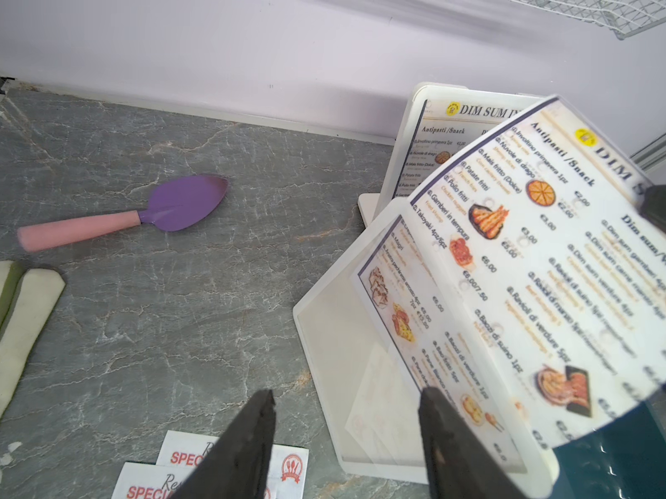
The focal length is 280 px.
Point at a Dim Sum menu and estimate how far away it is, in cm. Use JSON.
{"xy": [592, 308], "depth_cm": 14.4}
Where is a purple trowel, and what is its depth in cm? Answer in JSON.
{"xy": [186, 199], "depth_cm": 37.4}
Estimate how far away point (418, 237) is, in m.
0.175
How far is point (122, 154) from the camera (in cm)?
39.0
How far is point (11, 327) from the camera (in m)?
0.276
